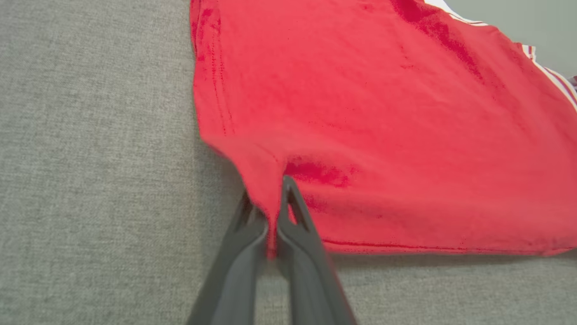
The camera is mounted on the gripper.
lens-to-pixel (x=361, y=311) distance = 14.0 cm
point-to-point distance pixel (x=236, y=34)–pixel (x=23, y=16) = 12.1 cm
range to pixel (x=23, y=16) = 15.4 cm
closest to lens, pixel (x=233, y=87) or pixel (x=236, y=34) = pixel (x=233, y=87)
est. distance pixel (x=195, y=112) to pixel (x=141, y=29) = 6.8 cm
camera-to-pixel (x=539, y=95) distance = 28.8 cm
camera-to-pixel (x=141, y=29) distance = 17.9 cm
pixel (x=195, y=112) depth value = 15.9 cm
